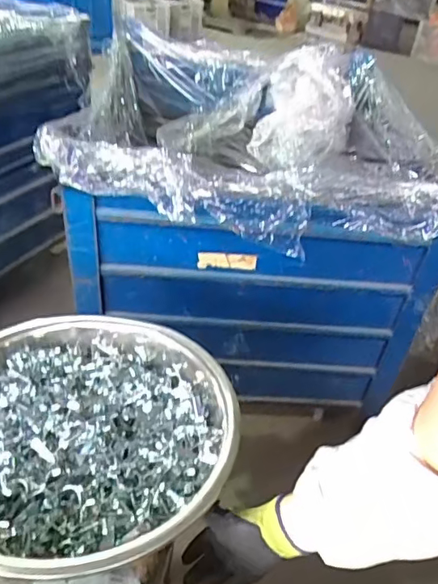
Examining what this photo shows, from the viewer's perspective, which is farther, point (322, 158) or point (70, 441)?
point (322, 158)

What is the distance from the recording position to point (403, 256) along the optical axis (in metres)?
1.141

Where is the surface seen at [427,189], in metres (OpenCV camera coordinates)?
(0.426, -0.207, 1.088)

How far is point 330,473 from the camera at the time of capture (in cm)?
47.6

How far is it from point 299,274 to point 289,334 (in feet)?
0.583

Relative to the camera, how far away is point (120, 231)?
1.067 m

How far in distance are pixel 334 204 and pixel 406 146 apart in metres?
0.497

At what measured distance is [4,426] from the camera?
619 millimetres

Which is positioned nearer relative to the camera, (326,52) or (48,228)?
(326,52)

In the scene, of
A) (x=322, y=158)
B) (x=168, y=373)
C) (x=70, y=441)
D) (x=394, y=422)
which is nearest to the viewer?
(x=394, y=422)

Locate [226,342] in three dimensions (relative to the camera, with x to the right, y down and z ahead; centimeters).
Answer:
(1.9, 12.3, 126.6)

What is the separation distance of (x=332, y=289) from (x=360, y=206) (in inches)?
8.06

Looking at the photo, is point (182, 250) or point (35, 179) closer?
point (182, 250)

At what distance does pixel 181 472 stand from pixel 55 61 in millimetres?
1464

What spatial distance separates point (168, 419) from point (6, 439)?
198mm

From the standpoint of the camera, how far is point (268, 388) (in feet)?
4.482

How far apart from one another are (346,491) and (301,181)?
752 mm

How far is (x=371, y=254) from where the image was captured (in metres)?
1.134

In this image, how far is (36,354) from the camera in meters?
0.709

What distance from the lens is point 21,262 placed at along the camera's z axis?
1850 mm

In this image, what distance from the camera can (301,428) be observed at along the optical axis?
1.532 meters

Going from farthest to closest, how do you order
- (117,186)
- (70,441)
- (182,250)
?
(182,250), (117,186), (70,441)

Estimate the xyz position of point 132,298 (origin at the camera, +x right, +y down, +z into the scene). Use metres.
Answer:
(-0.194, 0.016, 1.177)
